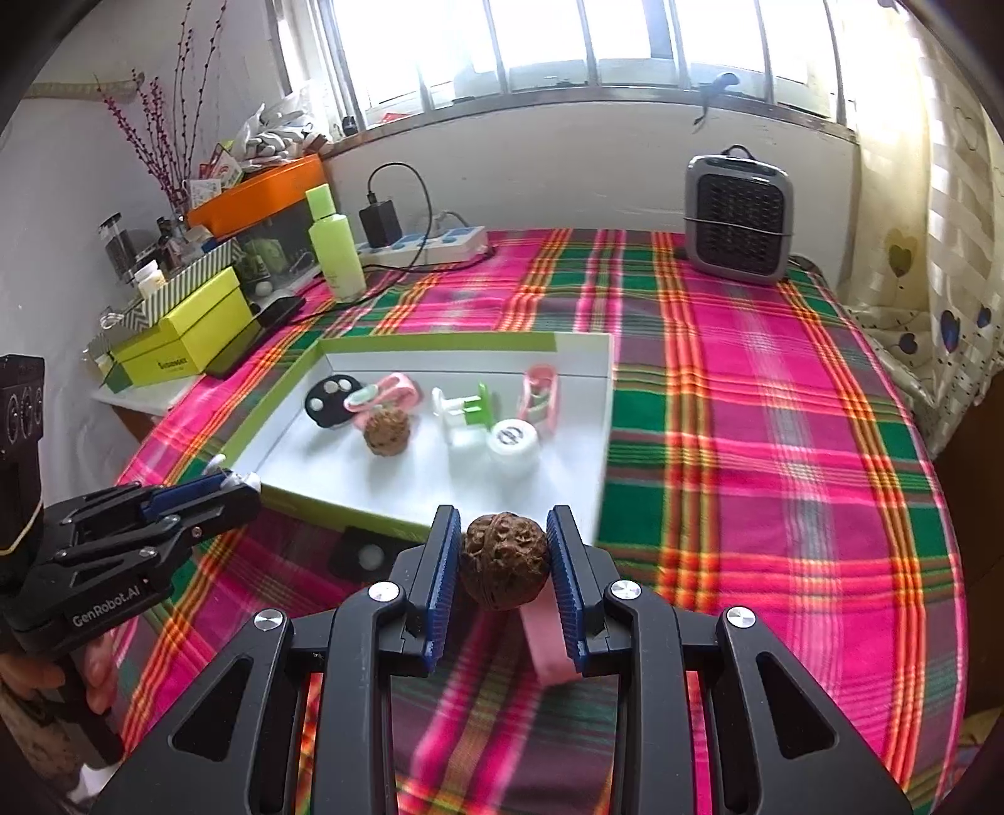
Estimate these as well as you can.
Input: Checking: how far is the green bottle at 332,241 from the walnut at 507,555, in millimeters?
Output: About 430 mm, straight-line.
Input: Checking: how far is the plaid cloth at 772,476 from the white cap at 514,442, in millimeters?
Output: About 146 mm, straight-line.
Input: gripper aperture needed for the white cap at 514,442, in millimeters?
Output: Approximately 27 mm.
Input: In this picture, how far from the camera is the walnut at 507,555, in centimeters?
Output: Close to 10.2 cm.
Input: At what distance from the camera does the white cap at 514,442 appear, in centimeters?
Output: The camera is 20.1 cm from the white cap at 514,442.
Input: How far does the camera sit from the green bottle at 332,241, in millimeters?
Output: The depth is 391 mm.
